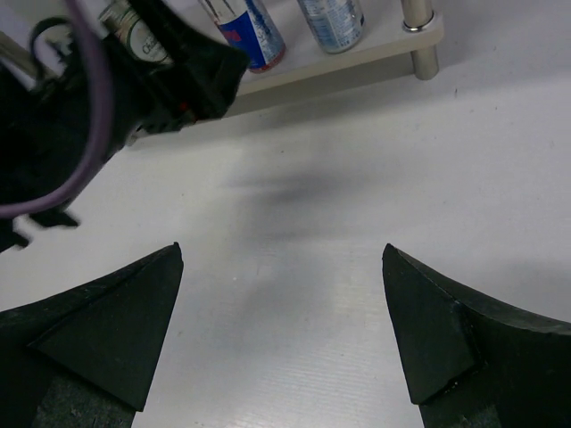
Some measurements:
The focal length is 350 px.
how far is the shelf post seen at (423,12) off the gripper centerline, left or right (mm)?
119 mm right
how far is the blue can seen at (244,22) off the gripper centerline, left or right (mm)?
44 mm left
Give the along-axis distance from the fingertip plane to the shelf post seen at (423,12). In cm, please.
25.2 cm
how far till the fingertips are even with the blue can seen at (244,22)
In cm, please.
28.2 cm
